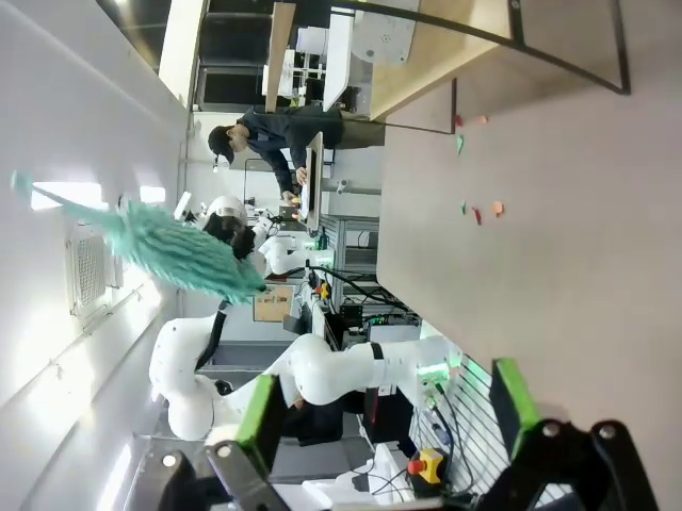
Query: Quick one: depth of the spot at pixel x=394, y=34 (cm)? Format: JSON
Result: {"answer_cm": 40.7}
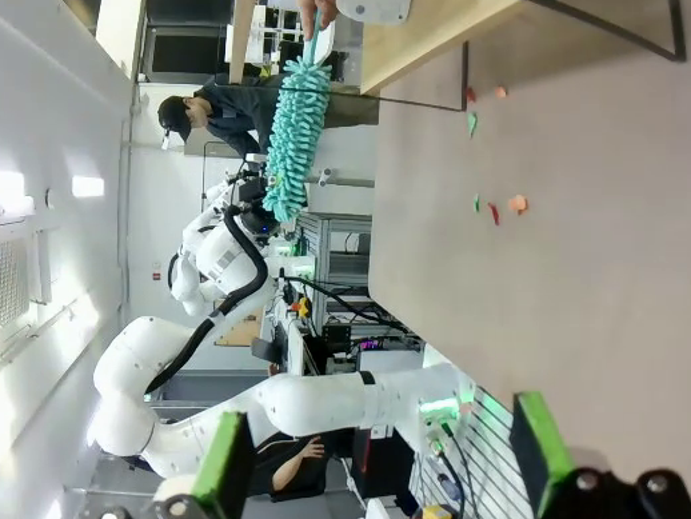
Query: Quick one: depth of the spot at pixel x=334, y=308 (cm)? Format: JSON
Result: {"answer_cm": 232.5}
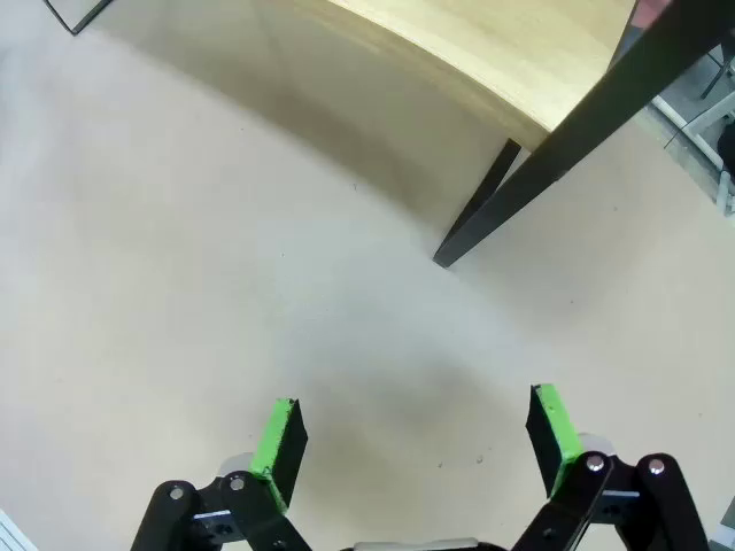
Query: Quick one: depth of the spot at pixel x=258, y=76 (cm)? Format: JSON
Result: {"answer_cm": 26.2}
